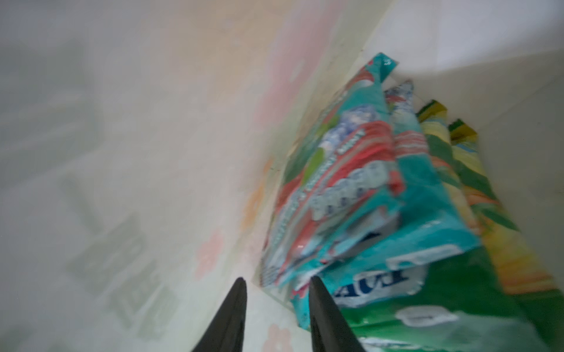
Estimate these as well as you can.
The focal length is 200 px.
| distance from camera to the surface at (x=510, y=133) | 13.6 cm. |
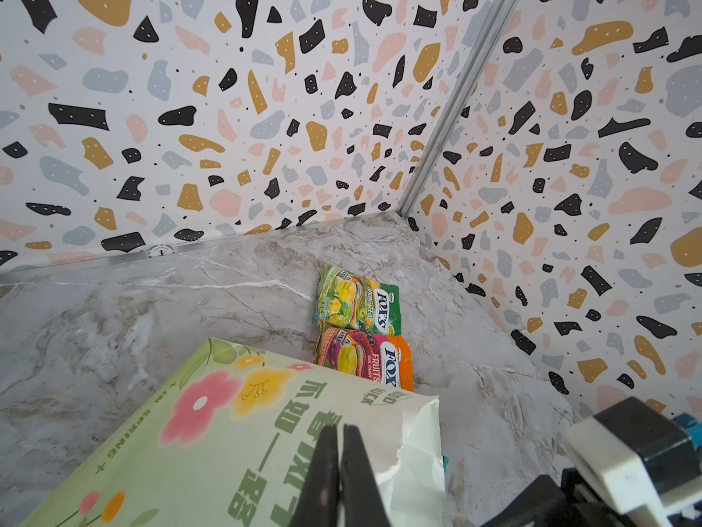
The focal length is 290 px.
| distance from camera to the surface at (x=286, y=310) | 49.7 cm. |
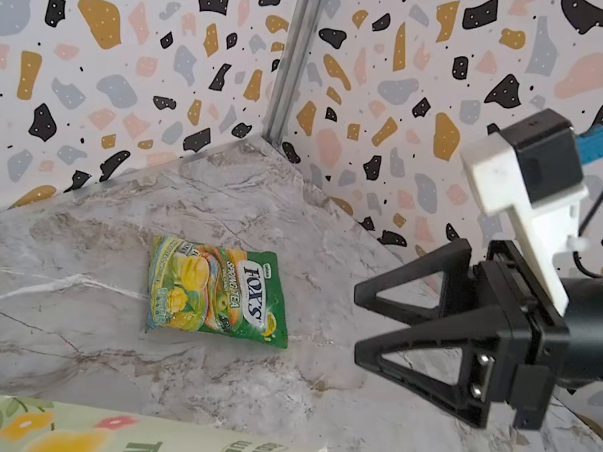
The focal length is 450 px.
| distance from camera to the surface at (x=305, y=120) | 82.1 cm. |
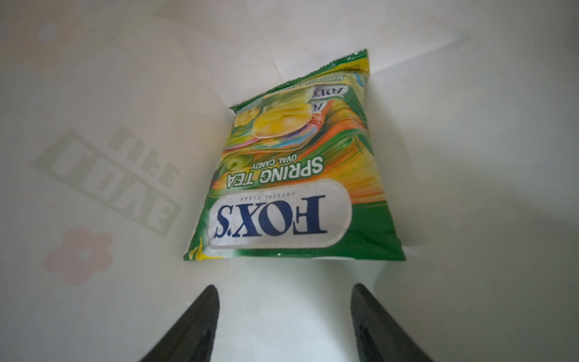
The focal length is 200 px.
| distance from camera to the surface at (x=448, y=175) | 13.2 cm. |
